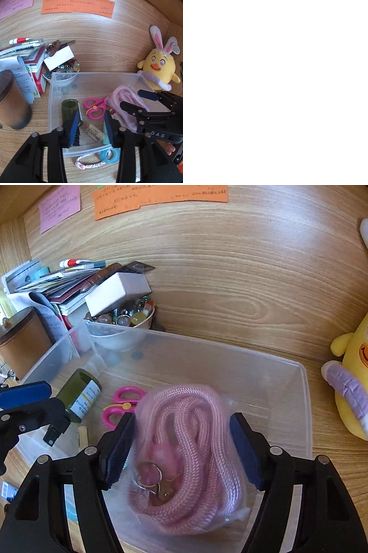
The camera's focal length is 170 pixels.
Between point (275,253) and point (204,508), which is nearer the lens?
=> point (204,508)
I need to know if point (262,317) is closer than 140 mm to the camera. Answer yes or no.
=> no
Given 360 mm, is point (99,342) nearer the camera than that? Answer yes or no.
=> yes
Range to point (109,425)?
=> 162 mm
